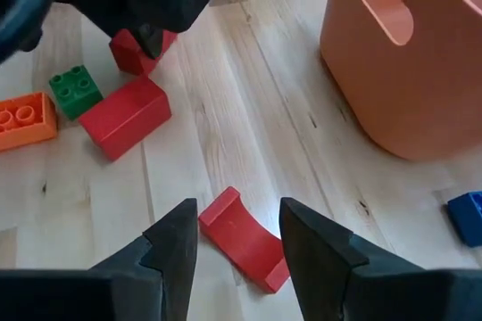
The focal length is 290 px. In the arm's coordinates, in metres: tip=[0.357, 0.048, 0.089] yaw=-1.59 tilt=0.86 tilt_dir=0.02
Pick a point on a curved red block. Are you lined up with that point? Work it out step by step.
Curved red block: at (244, 236)
Going straight down, the gripper lands at: (230, 255)
Error right in the picture ≈ 0.009 m
Error up in the picture ≈ 0.011 m
Picture right, in the arm's axes = (cos(yaw), sin(yaw)) = (cos(-1.59), sin(-1.59)) = (-0.019, -1.000)
Picture up, in the arm's axes = (-sin(yaw), cos(yaw)) = (1.000, -0.019)
Move = error right · picture right + error up · picture up = 0.009 · (-0.019, -1.000) + 0.011 · (1.000, -0.019) = (0.011, -0.009) m
Goal = tip + move = (0.357, 0.048) + (0.011, -0.009) = (0.368, 0.039) m
Distance to move = √(0.011² + (-0.009)²) = 0.014 m
Lined up (within 0.02 m)? 0.014 < 0.02, so yes
